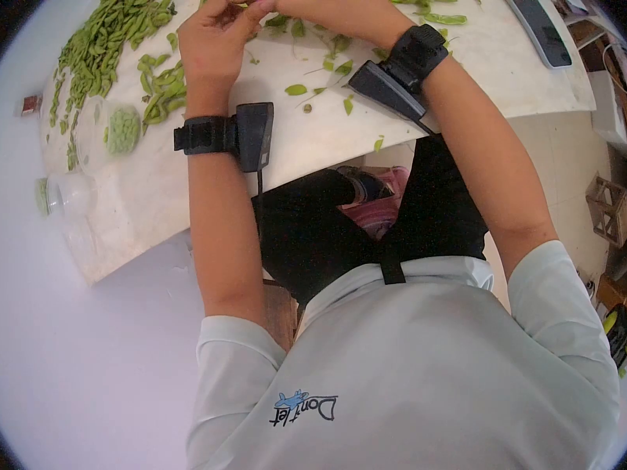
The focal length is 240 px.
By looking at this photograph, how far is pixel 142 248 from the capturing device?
345 mm

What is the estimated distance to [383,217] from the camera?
534 mm

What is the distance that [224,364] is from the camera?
0.202 meters

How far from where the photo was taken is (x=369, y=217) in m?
0.534

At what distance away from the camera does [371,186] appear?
65.3 centimetres

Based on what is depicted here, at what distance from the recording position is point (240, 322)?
24.1 centimetres

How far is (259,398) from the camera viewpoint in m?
0.187

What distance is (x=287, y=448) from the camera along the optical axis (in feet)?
0.459

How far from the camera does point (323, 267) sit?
45.9 cm
